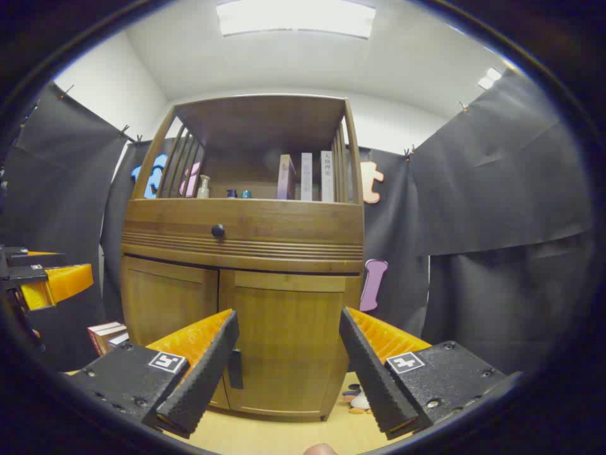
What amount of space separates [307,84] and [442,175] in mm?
1819

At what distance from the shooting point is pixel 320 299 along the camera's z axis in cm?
35.0

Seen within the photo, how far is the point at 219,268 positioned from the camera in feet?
1.155

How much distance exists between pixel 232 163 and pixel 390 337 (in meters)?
0.909

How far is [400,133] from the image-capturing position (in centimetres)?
159.2

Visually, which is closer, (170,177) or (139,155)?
(170,177)

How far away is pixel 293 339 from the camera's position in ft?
1.090

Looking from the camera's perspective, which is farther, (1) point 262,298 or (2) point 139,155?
(2) point 139,155

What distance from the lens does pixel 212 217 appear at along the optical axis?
1.200ft

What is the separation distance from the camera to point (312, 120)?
643mm

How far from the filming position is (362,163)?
1.123 m

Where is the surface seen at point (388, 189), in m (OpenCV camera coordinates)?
(0.509, -0.253, 1.110)

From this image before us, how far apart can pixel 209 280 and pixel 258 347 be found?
7.05 inches

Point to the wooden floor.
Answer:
(275, 435)

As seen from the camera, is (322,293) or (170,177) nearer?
(322,293)

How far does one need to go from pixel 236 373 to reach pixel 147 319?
9.39 inches

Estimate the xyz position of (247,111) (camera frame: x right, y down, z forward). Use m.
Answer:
(-0.190, -0.472, 0.594)

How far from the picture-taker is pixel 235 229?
1.193ft
